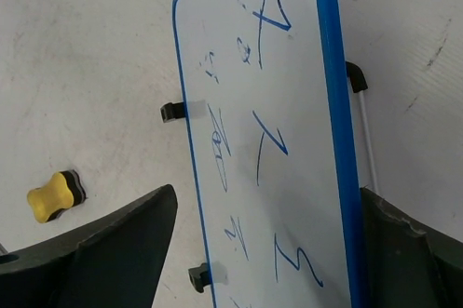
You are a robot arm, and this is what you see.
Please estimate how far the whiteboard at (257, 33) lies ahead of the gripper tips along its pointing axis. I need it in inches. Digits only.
2.3

